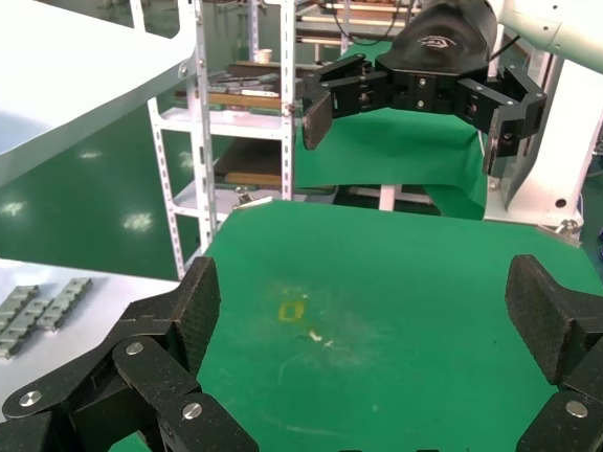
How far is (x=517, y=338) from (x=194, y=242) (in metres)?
1.700

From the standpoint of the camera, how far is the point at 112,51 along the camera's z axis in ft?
1.899

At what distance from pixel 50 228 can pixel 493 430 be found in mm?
2285

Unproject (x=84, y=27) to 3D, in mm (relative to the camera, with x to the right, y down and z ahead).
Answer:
(-279, -256, 609)

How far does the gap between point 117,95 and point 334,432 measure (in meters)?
0.401

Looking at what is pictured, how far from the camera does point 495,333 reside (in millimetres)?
556

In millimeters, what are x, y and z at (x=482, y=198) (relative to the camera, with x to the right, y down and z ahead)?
(525, -81, 1294)

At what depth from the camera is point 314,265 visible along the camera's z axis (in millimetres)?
663

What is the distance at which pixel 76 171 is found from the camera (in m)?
2.700

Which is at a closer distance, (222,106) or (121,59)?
(121,59)

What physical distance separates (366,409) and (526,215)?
1.710m

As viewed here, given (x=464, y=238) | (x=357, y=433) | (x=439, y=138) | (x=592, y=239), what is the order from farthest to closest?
1. (x=592, y=239)
2. (x=439, y=138)
3. (x=464, y=238)
4. (x=357, y=433)

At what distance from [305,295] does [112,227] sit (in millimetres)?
1883

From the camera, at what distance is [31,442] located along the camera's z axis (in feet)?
0.275

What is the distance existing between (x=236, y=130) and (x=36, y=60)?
97.0cm

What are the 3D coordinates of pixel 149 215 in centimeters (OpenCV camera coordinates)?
(-76.2, -5.4, 234.6)

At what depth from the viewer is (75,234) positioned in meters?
2.210

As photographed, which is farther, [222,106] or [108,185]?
[108,185]

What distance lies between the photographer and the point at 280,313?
583 mm

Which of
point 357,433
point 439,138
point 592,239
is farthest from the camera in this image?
point 592,239

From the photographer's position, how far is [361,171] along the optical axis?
1.498m

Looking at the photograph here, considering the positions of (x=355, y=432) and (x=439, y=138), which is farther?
(x=439, y=138)

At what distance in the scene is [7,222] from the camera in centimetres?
228.8
